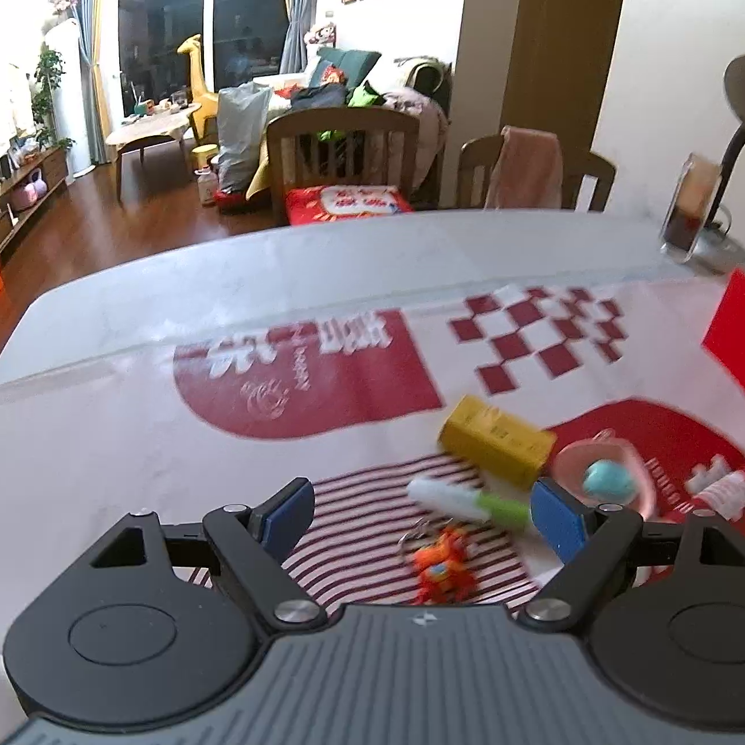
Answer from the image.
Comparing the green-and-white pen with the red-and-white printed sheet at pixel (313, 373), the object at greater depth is the red-and-white printed sheet.
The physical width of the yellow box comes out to 4.2 cm.
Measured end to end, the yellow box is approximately 7.2 cm.
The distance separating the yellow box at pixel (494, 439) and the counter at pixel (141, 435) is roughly 26.3 cm.
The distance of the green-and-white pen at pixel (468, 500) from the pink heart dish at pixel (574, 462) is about 8.2 cm.
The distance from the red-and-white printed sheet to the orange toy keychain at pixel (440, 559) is 18.5 cm.
